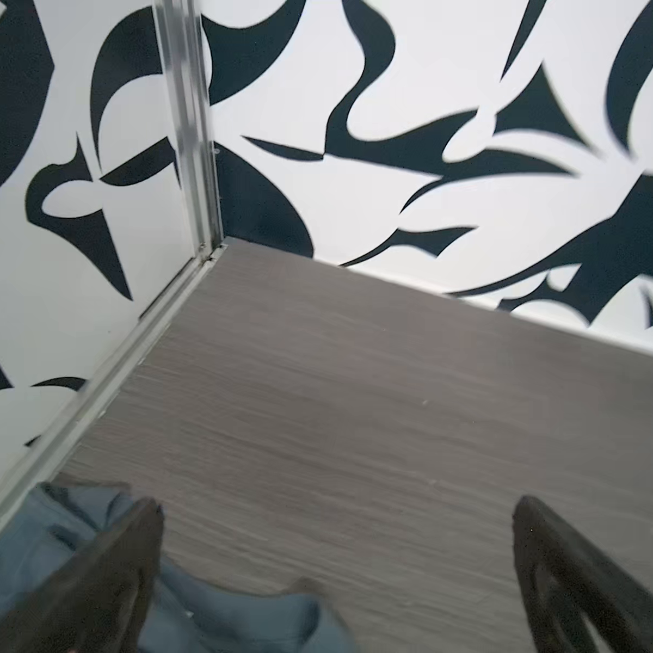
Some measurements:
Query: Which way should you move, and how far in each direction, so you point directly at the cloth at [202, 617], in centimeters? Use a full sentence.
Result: In its own frame, the gripper should go toward the cloth by 8.1 centimeters left and 17.4 centimeters down.
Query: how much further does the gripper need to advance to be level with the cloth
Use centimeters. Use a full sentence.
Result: Projected onto the approach axis, the distance from the fingertips to the cloth comes to 6.4 centimeters.
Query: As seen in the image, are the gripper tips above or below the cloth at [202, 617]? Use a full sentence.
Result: In the image, the gripper tips are above the cloth at [202, 617].
